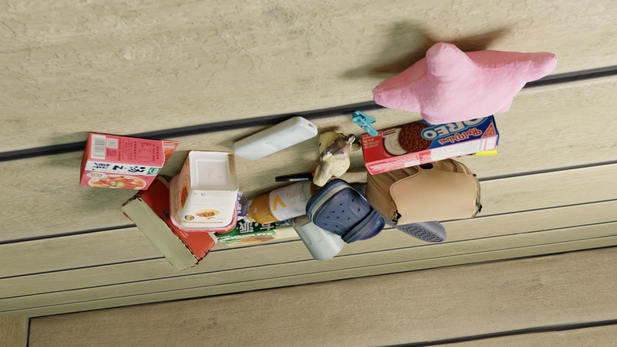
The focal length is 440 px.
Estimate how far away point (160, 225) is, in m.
0.773
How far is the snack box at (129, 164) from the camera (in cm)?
68.0
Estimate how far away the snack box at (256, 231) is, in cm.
110.3
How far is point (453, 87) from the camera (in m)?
0.508
